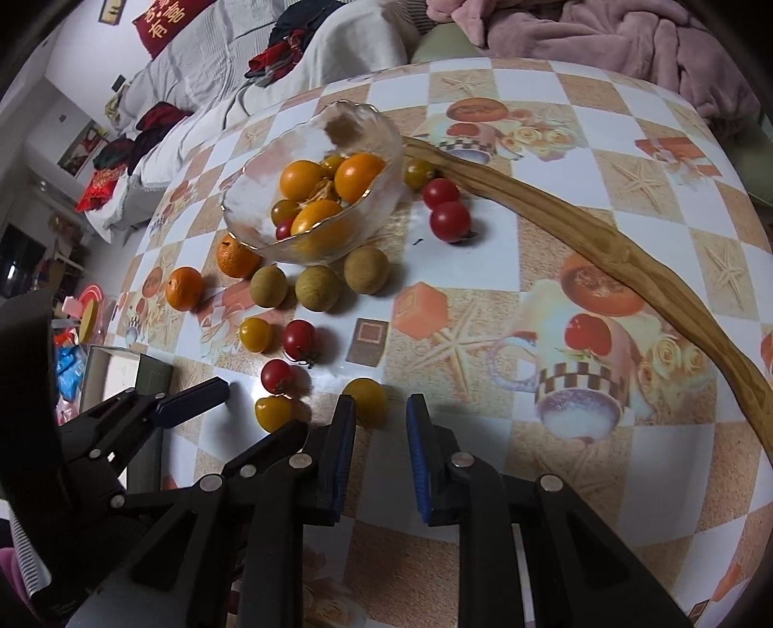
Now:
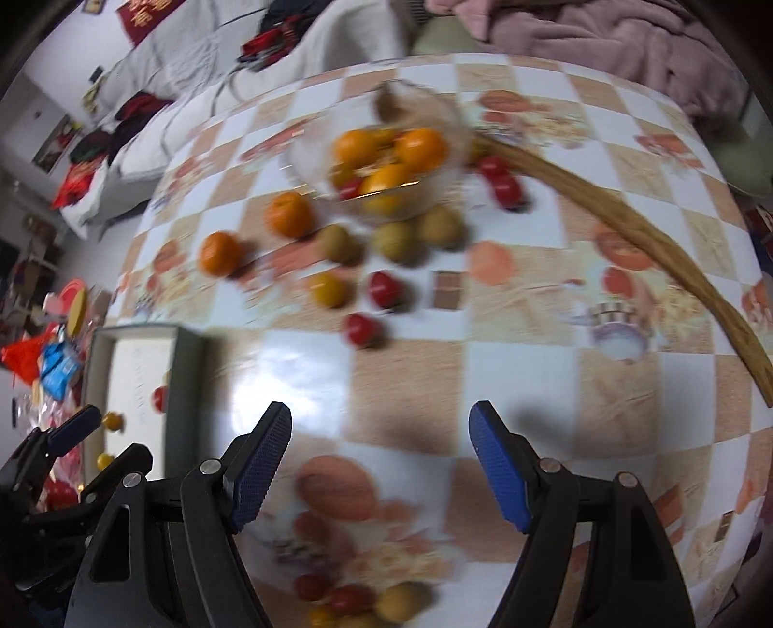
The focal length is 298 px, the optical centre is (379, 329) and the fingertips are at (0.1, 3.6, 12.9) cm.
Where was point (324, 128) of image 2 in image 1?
[273, 160]
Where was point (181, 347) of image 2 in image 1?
[142, 375]
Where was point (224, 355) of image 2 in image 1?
[182, 385]
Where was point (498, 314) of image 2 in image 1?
[418, 374]
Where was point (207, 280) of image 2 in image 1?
[176, 312]
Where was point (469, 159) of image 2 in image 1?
[416, 183]
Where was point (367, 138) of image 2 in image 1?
[311, 169]
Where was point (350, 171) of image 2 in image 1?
[293, 206]
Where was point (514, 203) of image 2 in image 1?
[459, 236]
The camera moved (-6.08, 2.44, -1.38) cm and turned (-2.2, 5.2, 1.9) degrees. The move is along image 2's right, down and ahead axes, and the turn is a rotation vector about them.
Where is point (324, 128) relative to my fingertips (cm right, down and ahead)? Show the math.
Match in image 1: (273, 160)
Lens distortion: too large to triangulate
Estimated depth ≈ 19.3 cm
Right of the camera ≈ -4.3 cm
Down from the camera ≈ -15.9 cm
From the fingertips = (right, down, depth) - fingertips = (-4.3, -15.9, 19.3) - (0.1, 3.6, 12.9) = (-4.4, -19.5, 6.4) cm
Between the fingers? no
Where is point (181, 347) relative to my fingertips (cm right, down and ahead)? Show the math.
Match in image 1: (142, 375)
Lens distortion: too large to triangulate
Estimated depth ≈ 18.5 cm
Right of the camera ≈ -14.7 cm
Down from the camera ≈ 1.3 cm
From the fingertips = (right, down, depth) - fingertips = (-14.7, 1.3, 18.5) - (0.1, 3.6, 12.9) = (-14.8, -2.3, 5.6) cm
Between the fingers? no
